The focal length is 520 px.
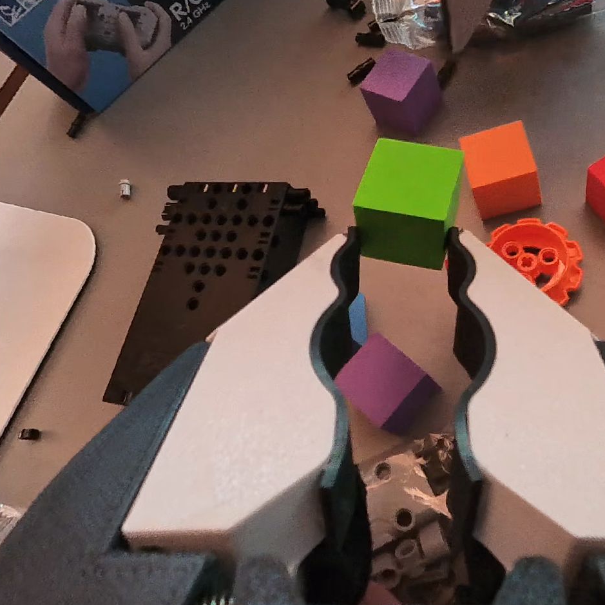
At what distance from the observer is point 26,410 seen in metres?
0.283

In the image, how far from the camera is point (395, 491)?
166 millimetres

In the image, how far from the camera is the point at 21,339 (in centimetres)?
29.8

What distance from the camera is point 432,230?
13.0 cm

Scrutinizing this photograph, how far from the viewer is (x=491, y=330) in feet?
0.298

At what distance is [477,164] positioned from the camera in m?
0.192

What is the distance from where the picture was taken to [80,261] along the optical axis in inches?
11.91

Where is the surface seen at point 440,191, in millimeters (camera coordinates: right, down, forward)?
(37, -29, 131)

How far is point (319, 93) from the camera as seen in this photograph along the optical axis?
0.912ft

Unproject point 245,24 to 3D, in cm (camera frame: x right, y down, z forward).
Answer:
(-3.0, -17.1, 32.6)

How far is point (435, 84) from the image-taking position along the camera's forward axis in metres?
0.231

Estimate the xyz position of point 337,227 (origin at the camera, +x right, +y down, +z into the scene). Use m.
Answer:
(0.020, -0.036, 0.242)
